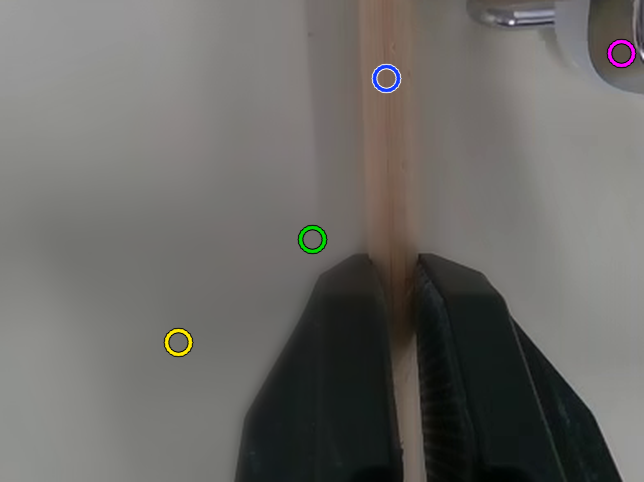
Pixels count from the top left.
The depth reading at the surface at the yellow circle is 10.0 centimetres.
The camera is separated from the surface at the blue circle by 9.8 centimetres.
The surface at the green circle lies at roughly 10.1 centimetres from the camera.
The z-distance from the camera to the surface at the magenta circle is 10.9 centimetres.
